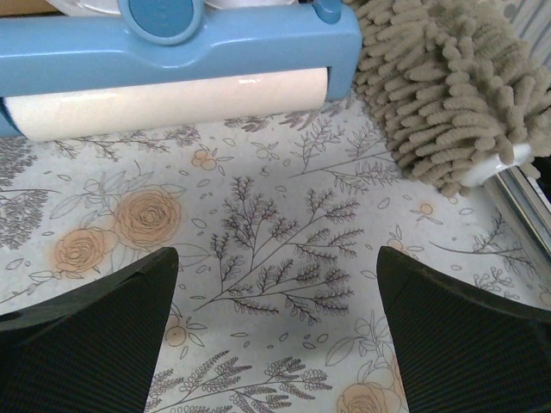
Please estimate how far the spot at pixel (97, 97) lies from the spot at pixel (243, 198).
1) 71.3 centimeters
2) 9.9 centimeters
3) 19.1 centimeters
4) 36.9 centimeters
2)
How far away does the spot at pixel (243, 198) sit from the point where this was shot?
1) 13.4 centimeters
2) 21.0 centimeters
2)
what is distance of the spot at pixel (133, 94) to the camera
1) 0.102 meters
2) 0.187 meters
2)
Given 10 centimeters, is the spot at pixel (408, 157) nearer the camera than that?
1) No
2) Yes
1)
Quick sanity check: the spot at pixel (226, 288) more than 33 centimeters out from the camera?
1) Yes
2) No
2)
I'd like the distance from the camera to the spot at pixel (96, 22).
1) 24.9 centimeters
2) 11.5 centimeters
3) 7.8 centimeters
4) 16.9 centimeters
4)
